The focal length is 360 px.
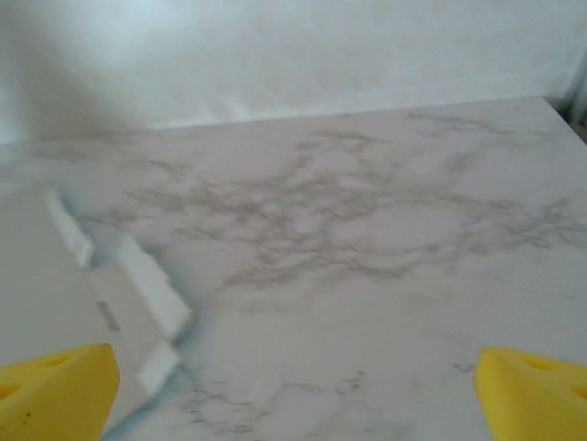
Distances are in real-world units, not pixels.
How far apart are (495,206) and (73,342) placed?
0.40 metres

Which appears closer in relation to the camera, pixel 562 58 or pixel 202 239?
pixel 202 239

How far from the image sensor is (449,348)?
0.26 m

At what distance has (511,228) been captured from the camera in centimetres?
32.6

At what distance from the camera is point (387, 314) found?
0.925ft

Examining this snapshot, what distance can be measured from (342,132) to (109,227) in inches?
11.52

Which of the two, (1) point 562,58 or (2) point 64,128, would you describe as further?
(2) point 64,128

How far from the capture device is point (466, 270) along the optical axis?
30.1 cm

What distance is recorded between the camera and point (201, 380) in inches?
10.30

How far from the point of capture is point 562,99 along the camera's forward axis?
1.505 ft

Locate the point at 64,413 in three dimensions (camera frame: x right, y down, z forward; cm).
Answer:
(-4.8, 4.0, 7.4)

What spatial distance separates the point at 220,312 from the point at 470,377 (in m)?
0.19

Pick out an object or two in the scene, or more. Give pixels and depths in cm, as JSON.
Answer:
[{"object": "paper box", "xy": [46, 286], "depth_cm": 33.8}]

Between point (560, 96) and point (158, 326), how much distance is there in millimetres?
540

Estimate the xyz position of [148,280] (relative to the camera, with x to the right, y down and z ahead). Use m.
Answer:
(-0.131, 0.055, 0.328)

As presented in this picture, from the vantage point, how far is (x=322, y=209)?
367mm

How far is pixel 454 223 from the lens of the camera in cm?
33.7

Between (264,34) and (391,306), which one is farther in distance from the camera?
(264,34)
